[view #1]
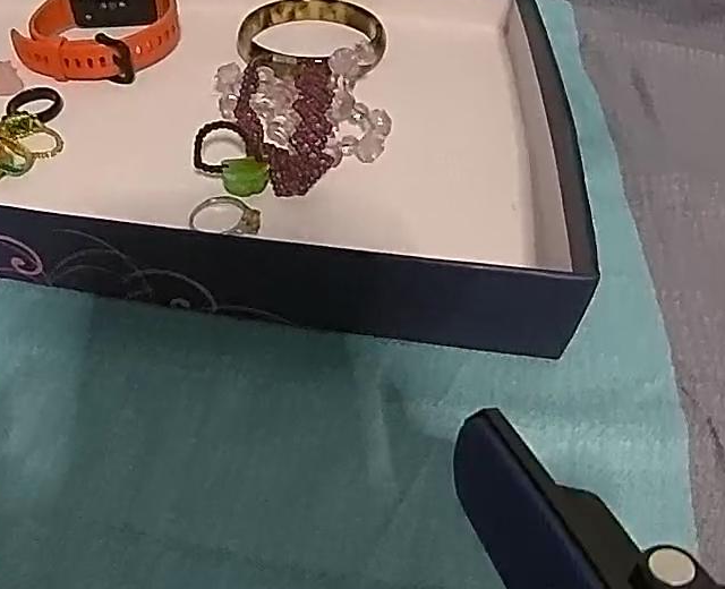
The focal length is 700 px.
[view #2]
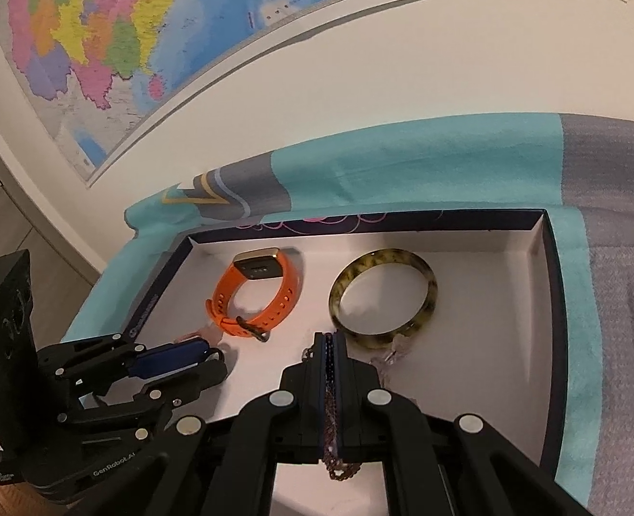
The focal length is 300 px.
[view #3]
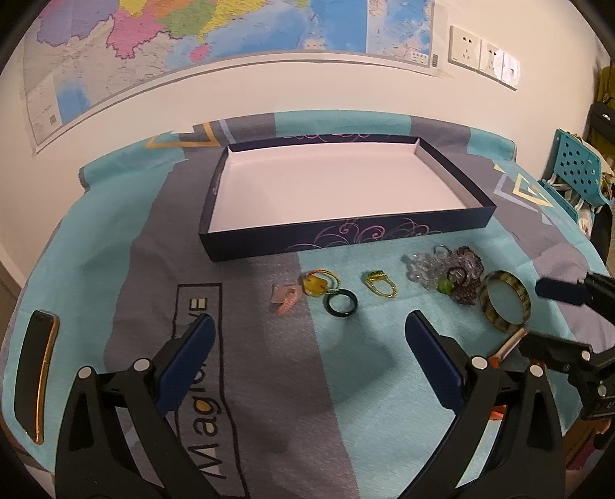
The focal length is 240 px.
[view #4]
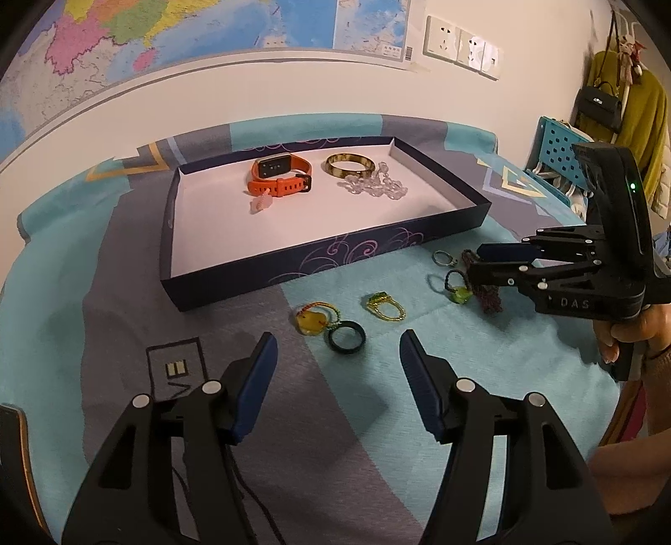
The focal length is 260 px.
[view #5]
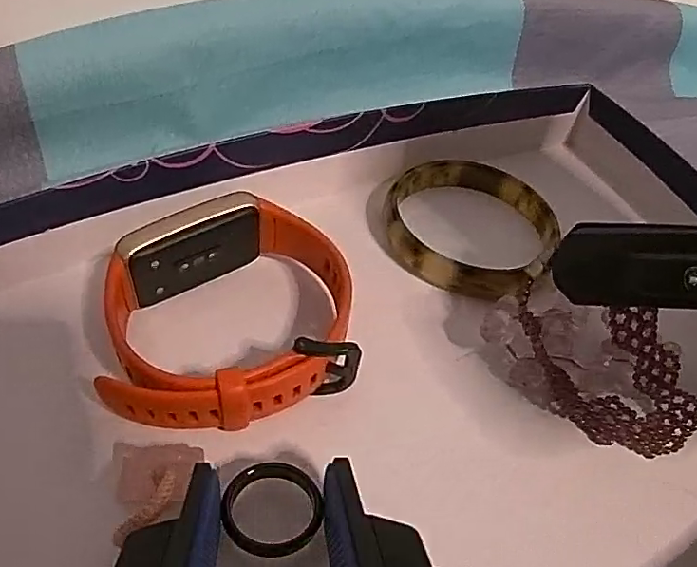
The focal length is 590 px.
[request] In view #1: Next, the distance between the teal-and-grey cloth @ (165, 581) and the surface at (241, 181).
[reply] Around 123 mm, point to point.
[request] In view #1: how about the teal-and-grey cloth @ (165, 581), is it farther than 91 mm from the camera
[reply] Yes
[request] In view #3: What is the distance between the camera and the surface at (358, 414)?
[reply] About 109 mm.
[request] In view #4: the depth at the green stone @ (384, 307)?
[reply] Maybe 169 mm.
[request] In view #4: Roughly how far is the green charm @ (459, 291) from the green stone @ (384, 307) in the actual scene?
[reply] It's about 60 mm.
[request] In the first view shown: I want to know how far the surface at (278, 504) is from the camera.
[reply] Approximately 151 mm.
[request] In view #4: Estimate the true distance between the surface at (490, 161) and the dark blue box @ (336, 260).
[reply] approx 454 mm
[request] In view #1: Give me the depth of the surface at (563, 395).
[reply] It's about 176 mm away.
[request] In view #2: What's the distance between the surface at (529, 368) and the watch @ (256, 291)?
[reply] 183 mm
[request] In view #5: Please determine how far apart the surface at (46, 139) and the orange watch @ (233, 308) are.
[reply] It's about 124 mm.
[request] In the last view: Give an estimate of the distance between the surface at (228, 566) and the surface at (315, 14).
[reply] Looks like 224 mm.
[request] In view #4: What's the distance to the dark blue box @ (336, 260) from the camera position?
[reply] The dark blue box @ (336, 260) sits about 183 mm away.
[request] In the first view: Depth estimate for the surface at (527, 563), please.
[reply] Estimated at 94 mm.
